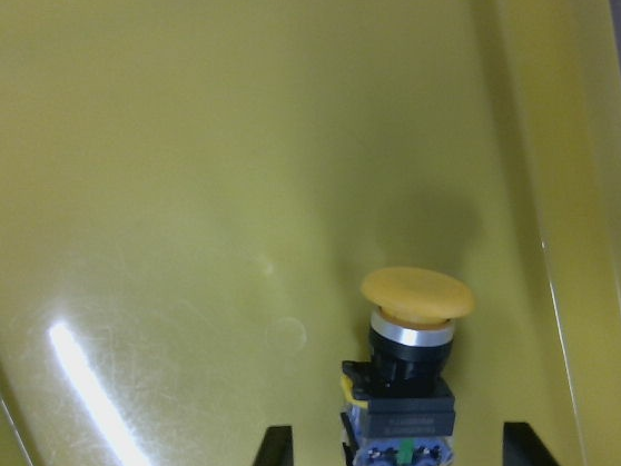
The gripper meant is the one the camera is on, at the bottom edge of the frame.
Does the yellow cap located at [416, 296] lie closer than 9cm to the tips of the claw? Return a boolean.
True
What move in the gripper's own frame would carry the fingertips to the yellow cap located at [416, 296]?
0.8cm right, 4.5cm up, 1.7cm forward
